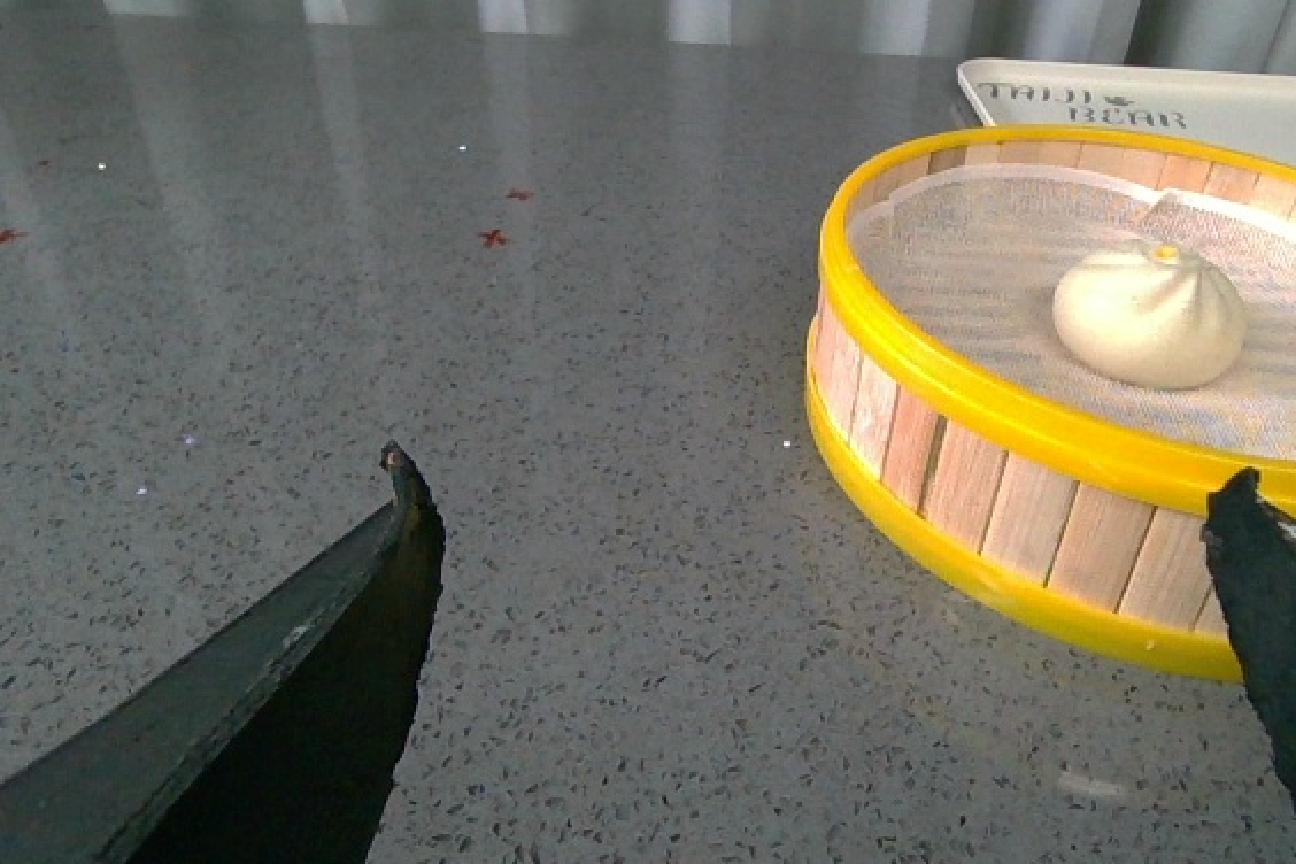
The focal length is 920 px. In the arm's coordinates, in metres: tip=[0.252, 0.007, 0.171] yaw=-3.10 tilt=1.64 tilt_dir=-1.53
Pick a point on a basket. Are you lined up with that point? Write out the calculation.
Basket: at (1012, 476)
Where the gripper would land if lowered vertically: below the picture
Gap right in the picture ≈ 0.063 m
Gap up in the picture ≈ 0.107 m
Picture right, in the arm's axes = (cos(yaw), sin(yaw)) = (cos(-3.10), sin(-3.10)) = (-0.999, -0.042)
Picture up, in the arm's axes = (-sin(yaw), cos(yaw)) = (0.042, -0.999)
Move = gap right × picture right + gap up × picture up = 0.063 × (-0.999, -0.042) + 0.107 × (0.042, -0.999) = (-0.058, -0.110) m
Target = tip + move = (0.252, 0.007) + (-0.058, -0.110) = (0.194, -0.103) m
Length of the move = √((-0.058)² + (-0.110)²) = 0.124 m
Lined up (within 0.02 m)? 0.124 ≥ 0.02, so no
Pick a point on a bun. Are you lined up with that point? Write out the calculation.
Bun: at (1150, 313)
Where the gripper would land if lowered vertically: below the picture
Gap right in the picture ≈ 0.122 m
Gap up in the picture ≈ 0.174 m
Picture right, in the arm's axes = (cos(yaw), sin(yaw)) = (cos(-3.10), sin(-3.10)) = (-0.999, -0.042)
Picture up, in the arm's axes = (-sin(yaw), cos(yaw)) = (0.042, -0.999)
Move = gap right × picture right + gap up × picture up = 0.122 × (-0.999, -0.042) + 0.174 × (0.042, -0.999) = (-0.115, -0.179) m
Target = tip + move = (0.252, 0.007) + (-0.115, -0.179) = (0.137, -0.172) m
Length of the move = √((-0.115)² + (-0.179)²) = 0.213 m
Lined up (within 0.02 m)? 0.213 ≥ 0.02, so no
